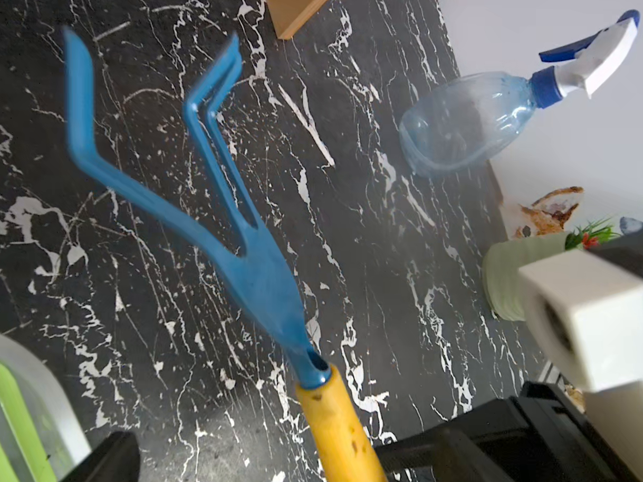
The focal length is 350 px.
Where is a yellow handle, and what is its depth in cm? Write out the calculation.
Pixel: (354, 472)
Edge pixels: (320, 458), (367, 438)
Span in the image = sqrt((367 - 320)^2 + (458 - 438)^2) = 51 px
Real span ≈ 2.0 cm
Depth = focal length * real span / span in the image = 350 * 2.0 / 51 = 13.7 cm
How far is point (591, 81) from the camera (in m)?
0.272
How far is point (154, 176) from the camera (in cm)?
21.6
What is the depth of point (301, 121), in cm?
30.1
